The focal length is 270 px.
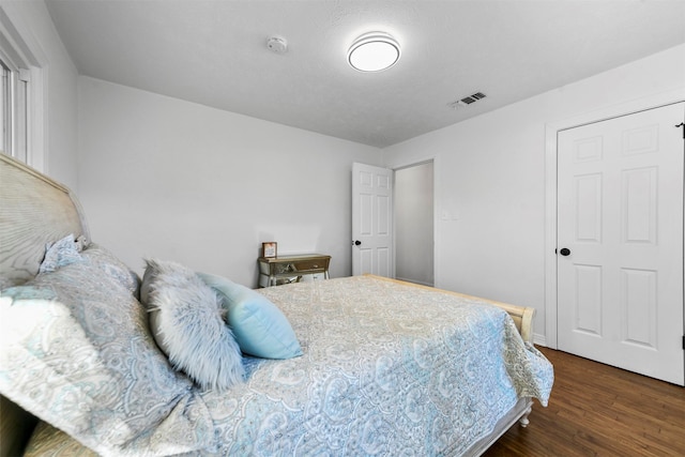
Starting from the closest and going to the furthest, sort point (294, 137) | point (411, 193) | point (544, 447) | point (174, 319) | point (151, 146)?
point (174, 319)
point (544, 447)
point (151, 146)
point (294, 137)
point (411, 193)

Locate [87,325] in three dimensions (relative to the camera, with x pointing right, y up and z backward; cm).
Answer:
(-53, -20, -56)

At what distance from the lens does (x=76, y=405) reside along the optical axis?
506 mm

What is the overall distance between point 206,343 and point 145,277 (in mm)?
570

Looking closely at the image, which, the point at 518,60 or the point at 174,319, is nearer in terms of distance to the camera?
the point at 174,319

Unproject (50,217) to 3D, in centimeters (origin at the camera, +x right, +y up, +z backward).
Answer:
(-110, 4, -103)

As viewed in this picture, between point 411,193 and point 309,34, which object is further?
point 411,193

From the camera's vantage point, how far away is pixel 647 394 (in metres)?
1.91

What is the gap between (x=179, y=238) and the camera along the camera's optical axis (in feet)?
9.51

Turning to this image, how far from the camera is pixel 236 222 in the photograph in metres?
3.24

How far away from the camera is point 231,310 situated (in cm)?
94

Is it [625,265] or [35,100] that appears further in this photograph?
[625,265]

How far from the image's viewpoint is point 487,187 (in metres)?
3.17

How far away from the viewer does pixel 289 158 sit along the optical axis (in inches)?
143

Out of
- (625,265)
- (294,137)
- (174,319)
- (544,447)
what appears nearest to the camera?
(174,319)

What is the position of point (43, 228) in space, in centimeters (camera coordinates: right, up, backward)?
(-101, 0, -92)

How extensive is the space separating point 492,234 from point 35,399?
137 inches

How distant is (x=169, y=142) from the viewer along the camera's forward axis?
284 cm

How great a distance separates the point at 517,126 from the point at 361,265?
2.56m

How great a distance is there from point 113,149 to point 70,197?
56.9 inches

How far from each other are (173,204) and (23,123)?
1321 millimetres

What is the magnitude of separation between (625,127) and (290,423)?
323 centimetres

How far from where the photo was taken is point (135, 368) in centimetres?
62
